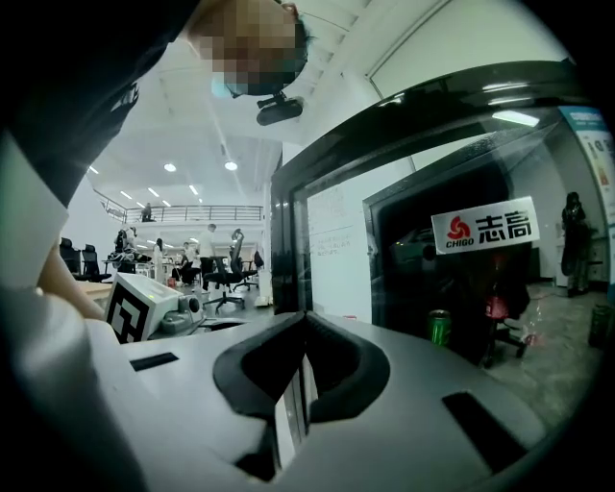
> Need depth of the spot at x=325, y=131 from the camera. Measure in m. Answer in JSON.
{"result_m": 1.362}
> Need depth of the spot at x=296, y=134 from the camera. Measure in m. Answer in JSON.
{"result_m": 1.826}
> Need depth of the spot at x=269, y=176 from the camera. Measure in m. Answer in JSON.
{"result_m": 6.106}
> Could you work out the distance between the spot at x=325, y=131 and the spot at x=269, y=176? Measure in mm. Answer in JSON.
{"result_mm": 5417}
